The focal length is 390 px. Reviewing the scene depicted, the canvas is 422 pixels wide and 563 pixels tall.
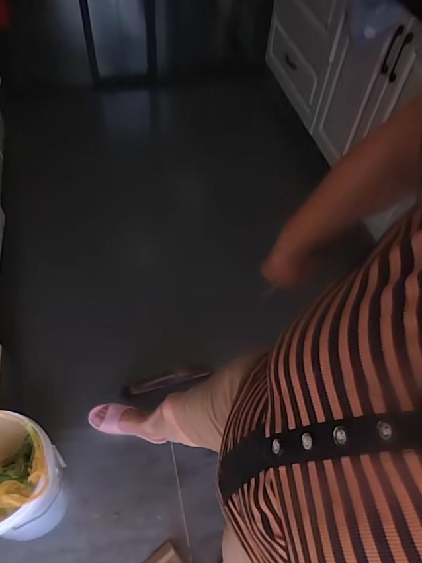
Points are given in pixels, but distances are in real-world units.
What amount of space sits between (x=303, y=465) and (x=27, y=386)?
145.3 centimetres

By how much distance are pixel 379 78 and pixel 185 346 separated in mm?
1353

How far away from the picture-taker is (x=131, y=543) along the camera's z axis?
0.911 metres

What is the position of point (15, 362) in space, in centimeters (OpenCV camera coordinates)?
(-77.0, 33.7, 140.9)

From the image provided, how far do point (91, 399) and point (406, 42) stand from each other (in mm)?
1589

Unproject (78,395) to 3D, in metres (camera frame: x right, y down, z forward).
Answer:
(-0.574, 0.514, 1.534)

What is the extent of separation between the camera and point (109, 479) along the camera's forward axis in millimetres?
1043

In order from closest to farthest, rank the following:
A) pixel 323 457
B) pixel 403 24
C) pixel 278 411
pixel 323 457, pixel 278 411, pixel 403 24

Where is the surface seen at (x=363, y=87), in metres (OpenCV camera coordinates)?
(0.489, -0.581, 1.562)

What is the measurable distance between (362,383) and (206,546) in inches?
37.87

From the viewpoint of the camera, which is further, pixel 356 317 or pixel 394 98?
pixel 394 98

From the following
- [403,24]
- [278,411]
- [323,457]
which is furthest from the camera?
[403,24]

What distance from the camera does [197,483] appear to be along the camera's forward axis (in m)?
1.057

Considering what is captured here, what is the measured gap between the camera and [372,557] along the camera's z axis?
0.596 feet

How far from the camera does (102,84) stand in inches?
95.61

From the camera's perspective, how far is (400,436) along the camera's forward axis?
183mm

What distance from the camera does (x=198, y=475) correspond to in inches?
42.43

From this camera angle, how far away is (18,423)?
85.8cm

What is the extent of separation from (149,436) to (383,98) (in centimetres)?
128.6

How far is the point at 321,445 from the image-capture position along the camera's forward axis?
0.226 meters

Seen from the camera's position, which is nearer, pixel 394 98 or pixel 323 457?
pixel 323 457

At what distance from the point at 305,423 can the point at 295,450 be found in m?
0.019
